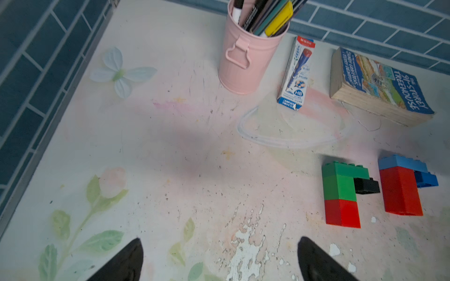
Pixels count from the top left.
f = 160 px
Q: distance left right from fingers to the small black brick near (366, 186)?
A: Right by 253 mm
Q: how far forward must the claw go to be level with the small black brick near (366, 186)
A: Approximately 153 mm
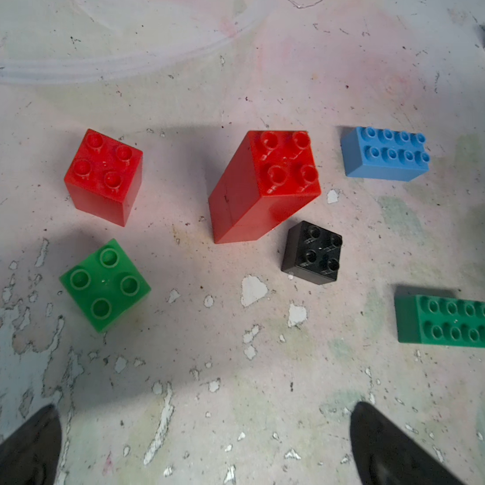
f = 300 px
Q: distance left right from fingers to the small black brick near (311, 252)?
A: Right by 69 mm
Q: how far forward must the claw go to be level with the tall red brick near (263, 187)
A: Approximately 66 mm
